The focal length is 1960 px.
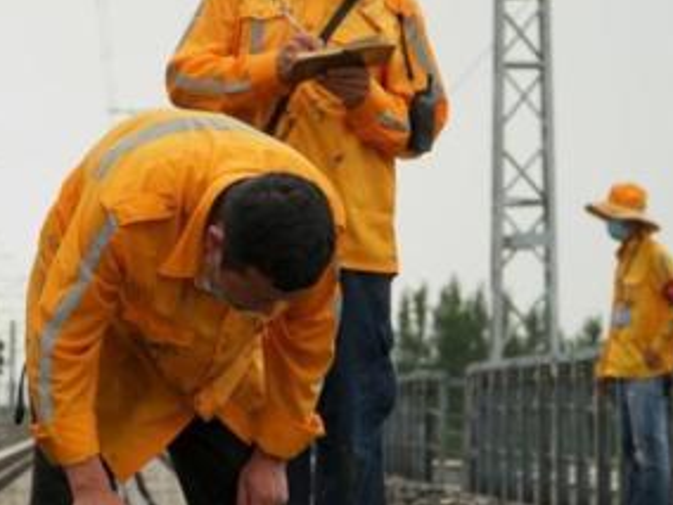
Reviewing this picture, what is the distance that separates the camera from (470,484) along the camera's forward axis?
2085cm

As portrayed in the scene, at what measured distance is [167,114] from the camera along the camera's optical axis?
408 cm

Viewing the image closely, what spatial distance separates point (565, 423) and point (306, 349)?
39.5ft

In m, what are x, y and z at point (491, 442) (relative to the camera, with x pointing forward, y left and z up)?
(19.55, -1.54, -1.88)

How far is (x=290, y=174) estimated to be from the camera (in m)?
3.69

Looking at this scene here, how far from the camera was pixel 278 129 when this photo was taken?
5.20m

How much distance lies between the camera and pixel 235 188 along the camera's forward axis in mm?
3574

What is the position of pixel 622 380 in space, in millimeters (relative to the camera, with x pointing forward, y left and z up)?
(12103, -1747, -783)

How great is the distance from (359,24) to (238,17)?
329mm

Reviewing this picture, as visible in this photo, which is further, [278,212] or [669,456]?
[669,456]

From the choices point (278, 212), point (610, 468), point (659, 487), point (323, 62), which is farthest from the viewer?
point (610, 468)

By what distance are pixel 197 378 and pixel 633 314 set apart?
321 inches

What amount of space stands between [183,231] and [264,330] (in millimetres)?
426

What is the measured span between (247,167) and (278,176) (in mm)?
184

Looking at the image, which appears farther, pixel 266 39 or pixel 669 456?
pixel 669 456

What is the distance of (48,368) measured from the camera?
12.5ft

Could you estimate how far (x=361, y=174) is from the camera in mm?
5241

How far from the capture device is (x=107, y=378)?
4142 millimetres

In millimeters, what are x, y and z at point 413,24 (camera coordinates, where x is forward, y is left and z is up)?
(5485, -215, 637)

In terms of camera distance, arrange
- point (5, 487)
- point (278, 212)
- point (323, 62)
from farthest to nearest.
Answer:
point (5, 487), point (323, 62), point (278, 212)

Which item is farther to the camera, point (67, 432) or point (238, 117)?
point (238, 117)

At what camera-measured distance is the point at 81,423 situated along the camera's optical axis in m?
3.87

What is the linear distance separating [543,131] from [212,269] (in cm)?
1983
